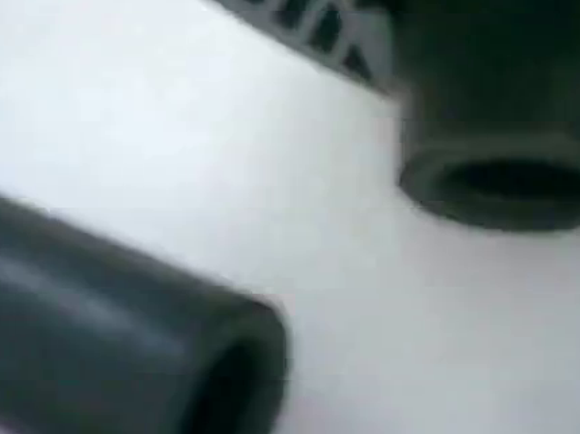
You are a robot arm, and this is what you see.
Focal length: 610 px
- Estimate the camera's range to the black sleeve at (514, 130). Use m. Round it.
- 0.07 m, roughly.
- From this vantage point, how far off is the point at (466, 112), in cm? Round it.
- Maybe 8 cm.
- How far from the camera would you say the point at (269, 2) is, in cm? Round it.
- Depth: 8 cm.
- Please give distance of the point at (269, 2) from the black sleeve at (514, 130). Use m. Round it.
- They're about 0.04 m apart.
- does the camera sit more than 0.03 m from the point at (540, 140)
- Yes.
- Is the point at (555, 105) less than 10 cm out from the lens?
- Yes.
